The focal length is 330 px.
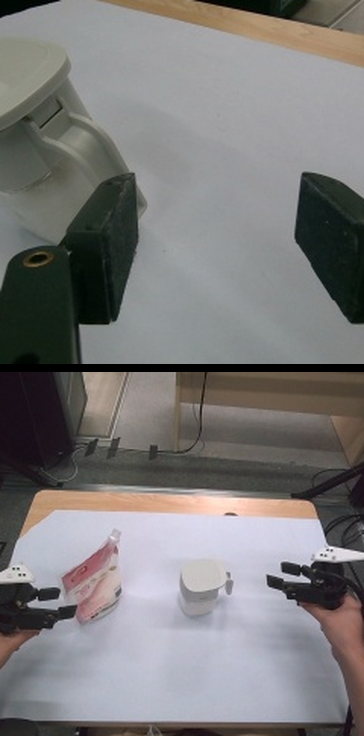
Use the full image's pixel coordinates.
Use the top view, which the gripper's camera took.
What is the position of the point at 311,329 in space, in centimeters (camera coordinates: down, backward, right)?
(7.6, -16.6, 6.6)

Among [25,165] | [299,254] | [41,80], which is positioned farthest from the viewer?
[299,254]

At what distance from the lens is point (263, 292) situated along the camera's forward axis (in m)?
0.18

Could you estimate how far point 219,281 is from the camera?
0.19 meters

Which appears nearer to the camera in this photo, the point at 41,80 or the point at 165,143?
the point at 41,80

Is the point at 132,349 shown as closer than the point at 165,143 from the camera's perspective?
Yes

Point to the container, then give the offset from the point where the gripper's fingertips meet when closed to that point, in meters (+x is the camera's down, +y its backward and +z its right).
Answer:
[0, 114], offset (-0.035, -0.027, -0.088)

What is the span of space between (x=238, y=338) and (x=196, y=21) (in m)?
0.41

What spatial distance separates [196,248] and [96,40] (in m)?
0.35

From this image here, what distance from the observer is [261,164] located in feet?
0.80

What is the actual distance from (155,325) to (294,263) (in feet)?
0.29

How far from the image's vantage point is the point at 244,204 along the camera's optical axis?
0.23 m

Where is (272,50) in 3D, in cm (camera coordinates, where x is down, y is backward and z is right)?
(-13.7, -34.0, 9.5)

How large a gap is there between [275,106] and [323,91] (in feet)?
0.15

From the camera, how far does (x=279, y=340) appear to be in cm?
16.6

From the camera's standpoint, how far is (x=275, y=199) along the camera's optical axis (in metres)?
0.22

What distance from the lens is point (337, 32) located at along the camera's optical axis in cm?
37.3

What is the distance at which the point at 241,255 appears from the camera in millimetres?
201
